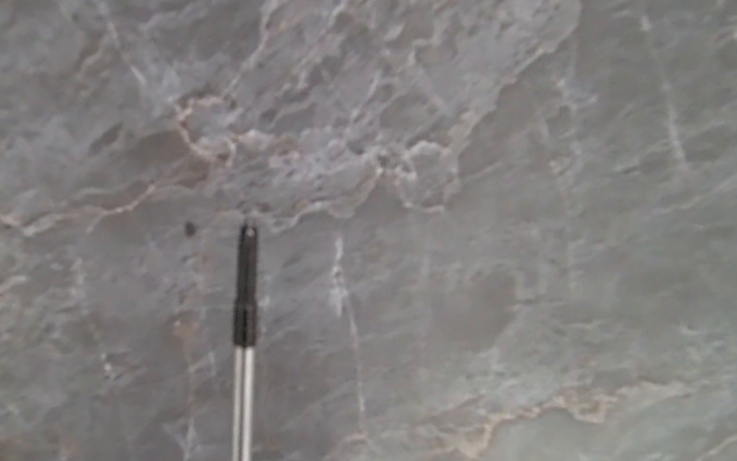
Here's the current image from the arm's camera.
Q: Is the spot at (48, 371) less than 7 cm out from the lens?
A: no
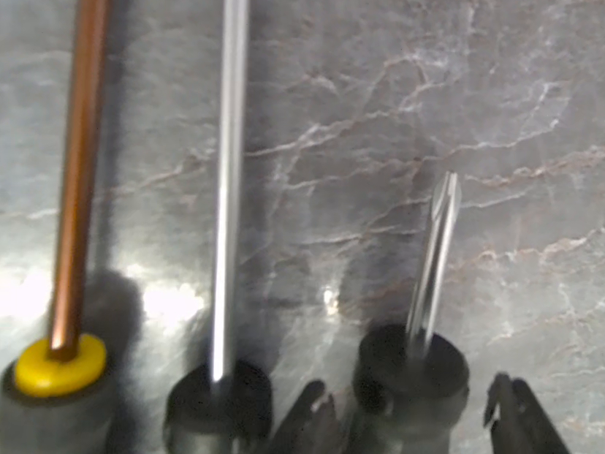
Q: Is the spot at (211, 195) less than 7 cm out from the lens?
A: no
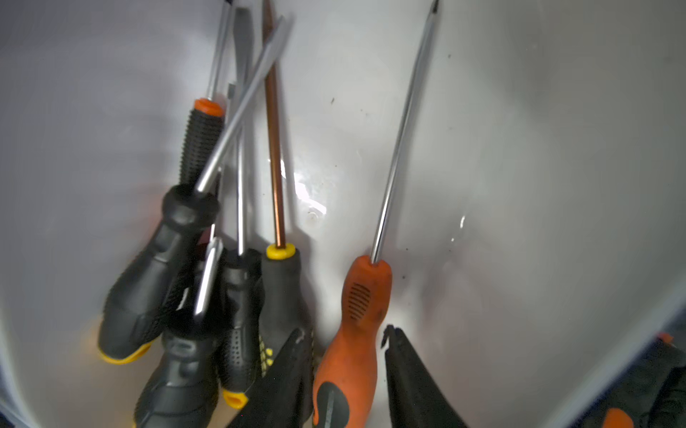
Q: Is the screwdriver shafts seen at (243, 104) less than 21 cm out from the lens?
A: yes
